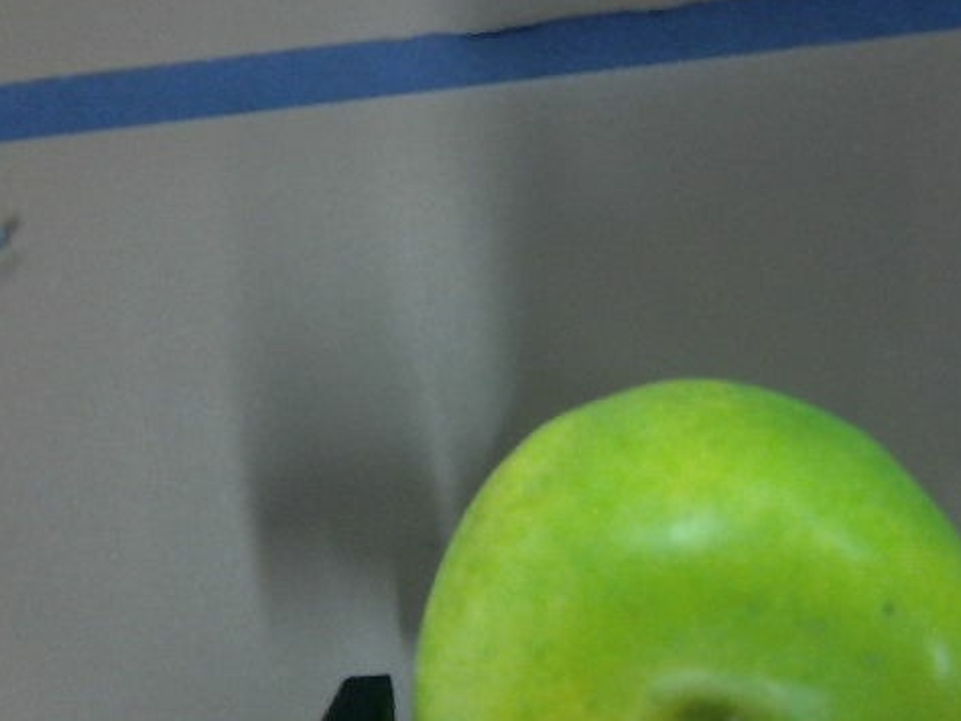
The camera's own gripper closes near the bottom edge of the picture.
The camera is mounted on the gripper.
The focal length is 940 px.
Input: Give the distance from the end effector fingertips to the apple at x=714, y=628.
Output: ~4.5 centimetres.
